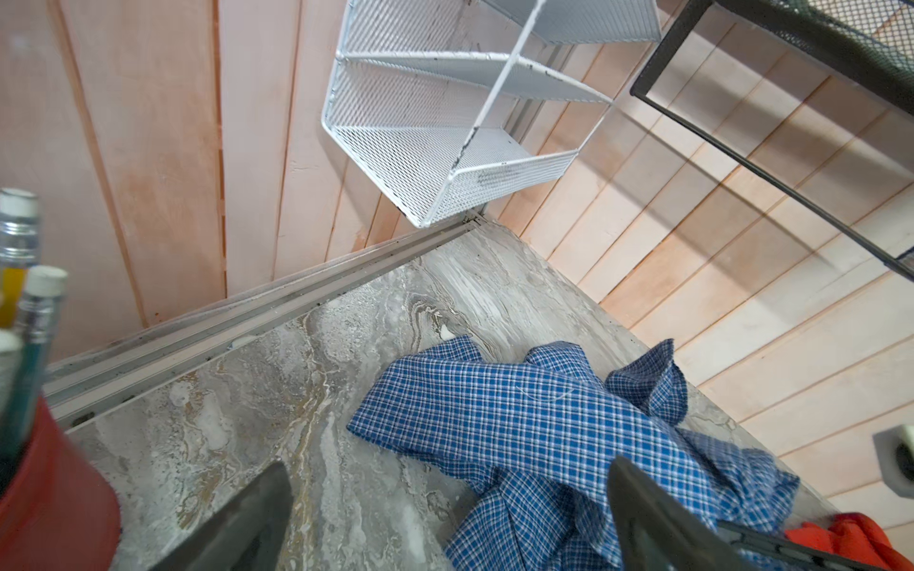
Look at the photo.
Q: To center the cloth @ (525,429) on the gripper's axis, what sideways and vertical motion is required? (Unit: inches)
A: right 2.0 / down 3.2
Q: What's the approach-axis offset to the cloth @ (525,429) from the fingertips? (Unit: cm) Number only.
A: 8.7
